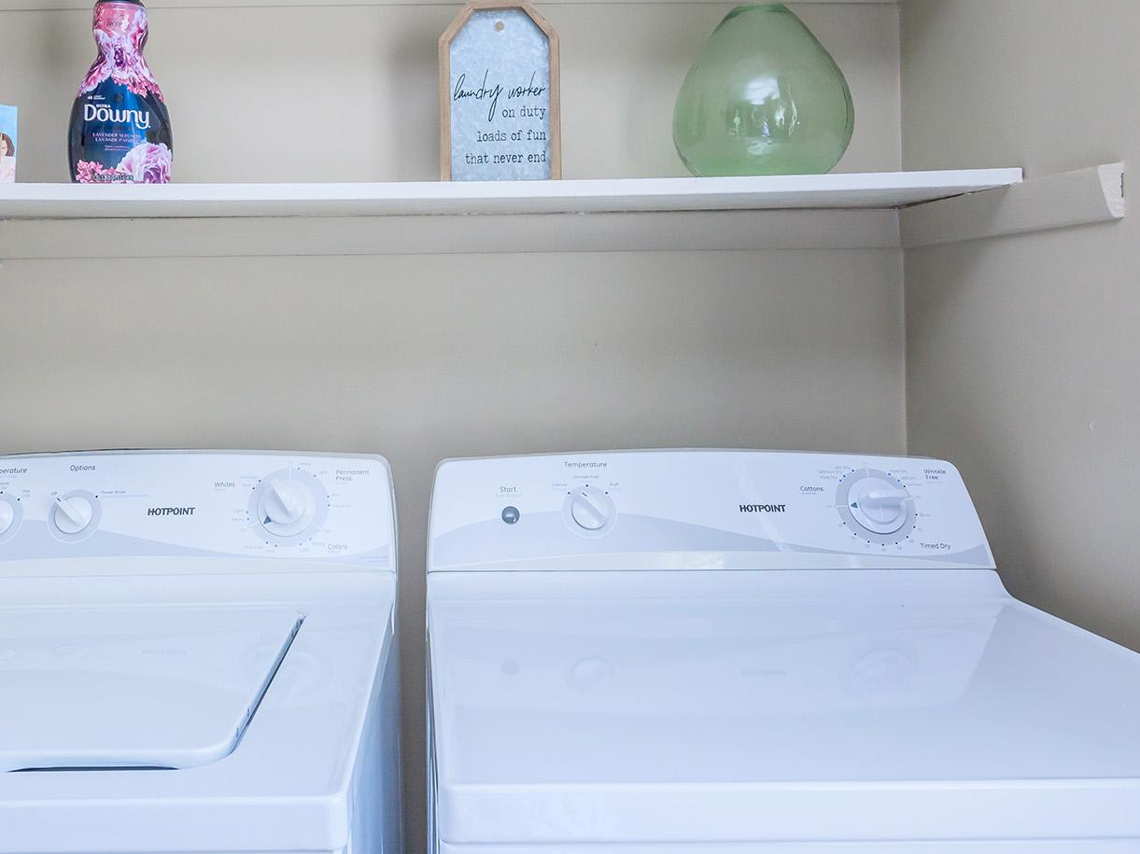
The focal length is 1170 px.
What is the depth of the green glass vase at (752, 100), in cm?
142.4
